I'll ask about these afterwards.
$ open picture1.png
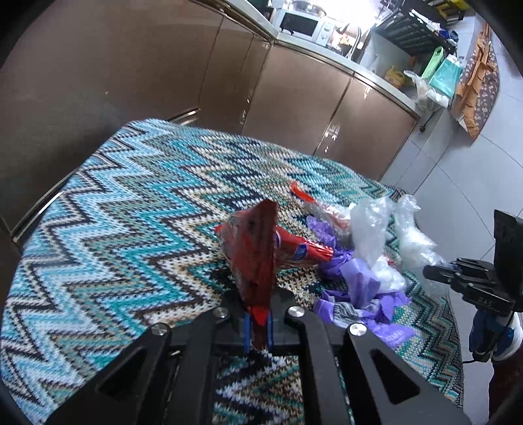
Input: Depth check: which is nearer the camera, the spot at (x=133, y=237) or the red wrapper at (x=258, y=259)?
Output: the red wrapper at (x=258, y=259)
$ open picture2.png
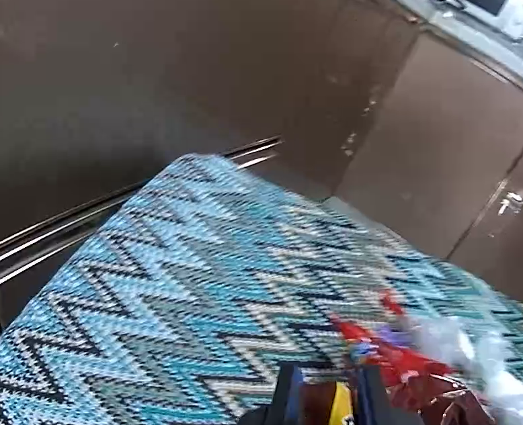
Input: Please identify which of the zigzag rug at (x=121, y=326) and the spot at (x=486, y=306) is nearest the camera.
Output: the zigzag rug at (x=121, y=326)
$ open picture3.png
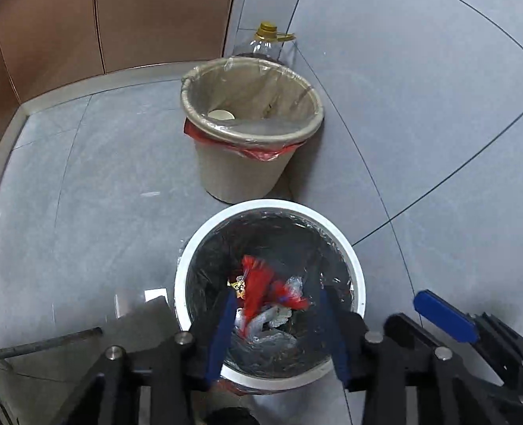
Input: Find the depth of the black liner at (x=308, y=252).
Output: ~37.3cm
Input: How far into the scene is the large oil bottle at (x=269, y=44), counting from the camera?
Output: ~49.2cm
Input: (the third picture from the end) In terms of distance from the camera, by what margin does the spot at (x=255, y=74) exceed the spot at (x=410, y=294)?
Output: ~60.2cm
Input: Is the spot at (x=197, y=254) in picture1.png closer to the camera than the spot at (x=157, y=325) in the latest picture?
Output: yep
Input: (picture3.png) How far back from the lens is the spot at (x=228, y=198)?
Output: ~58.7cm
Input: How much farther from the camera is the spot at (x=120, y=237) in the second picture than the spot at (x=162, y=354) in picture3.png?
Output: 28.9cm
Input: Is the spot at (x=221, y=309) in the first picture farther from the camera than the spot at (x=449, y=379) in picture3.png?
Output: yep
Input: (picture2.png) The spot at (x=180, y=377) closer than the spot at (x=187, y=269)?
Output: yep
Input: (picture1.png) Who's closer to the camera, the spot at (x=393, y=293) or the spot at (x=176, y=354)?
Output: the spot at (x=176, y=354)
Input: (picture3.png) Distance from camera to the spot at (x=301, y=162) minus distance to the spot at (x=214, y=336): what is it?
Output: ~50.5cm
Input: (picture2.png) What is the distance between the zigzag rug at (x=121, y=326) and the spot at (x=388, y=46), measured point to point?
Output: ~93.0cm
